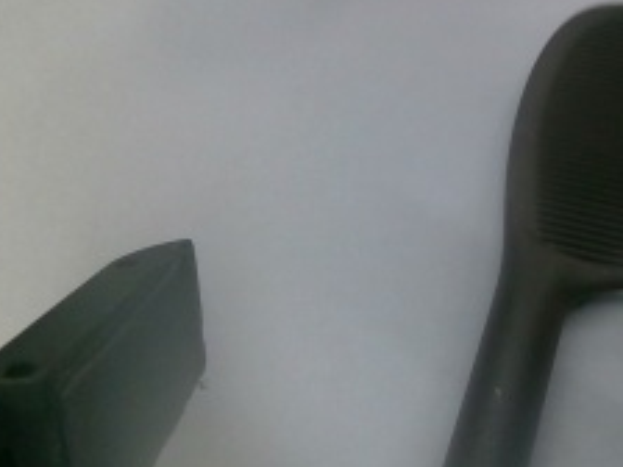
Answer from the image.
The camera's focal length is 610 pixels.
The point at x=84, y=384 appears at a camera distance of 6.7 centimeters.
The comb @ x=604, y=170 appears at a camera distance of 15.8 centimeters.
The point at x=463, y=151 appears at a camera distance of 18.4 centimeters.
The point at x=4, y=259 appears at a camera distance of 23.1 centimeters.
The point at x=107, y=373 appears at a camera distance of 7.1 centimeters.
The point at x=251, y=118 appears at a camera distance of 22.1 centimeters.
